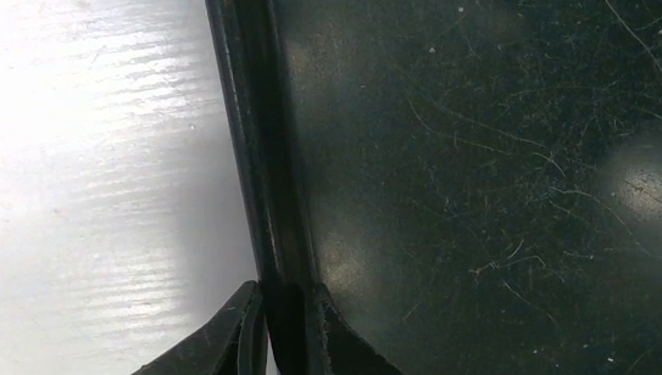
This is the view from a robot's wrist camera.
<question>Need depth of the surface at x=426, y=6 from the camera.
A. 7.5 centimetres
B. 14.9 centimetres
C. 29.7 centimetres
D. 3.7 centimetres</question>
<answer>B. 14.9 centimetres</answer>
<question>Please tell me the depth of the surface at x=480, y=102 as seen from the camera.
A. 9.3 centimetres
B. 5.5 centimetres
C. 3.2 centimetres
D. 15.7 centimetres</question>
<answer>D. 15.7 centimetres</answer>
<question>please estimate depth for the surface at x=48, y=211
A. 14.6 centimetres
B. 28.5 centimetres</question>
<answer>A. 14.6 centimetres</answer>
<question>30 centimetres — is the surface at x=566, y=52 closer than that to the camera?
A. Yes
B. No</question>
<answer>A. Yes</answer>
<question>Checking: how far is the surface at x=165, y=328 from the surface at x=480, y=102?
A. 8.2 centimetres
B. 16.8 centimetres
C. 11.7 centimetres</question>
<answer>C. 11.7 centimetres</answer>
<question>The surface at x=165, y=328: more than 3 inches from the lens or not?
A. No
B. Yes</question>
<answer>B. Yes</answer>
